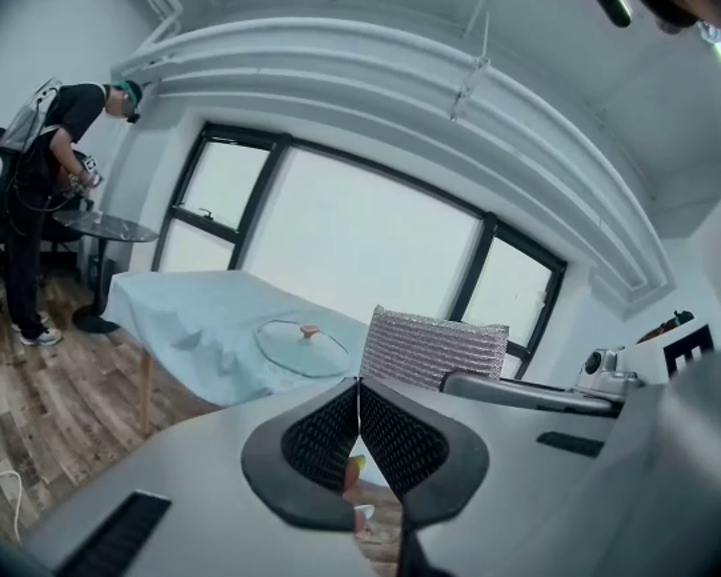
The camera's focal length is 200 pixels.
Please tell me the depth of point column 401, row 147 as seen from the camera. Maybe 1.06m.
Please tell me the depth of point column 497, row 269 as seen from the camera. Maybe 1.42m.
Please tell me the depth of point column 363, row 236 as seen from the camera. Maybe 1.47m.
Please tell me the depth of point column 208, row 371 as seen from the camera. Maybe 0.43m.
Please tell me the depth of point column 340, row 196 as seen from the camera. Maybe 1.44m.
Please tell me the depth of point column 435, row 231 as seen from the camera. Maybe 1.44m.
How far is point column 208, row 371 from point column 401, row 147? My estimate is 1.42m.
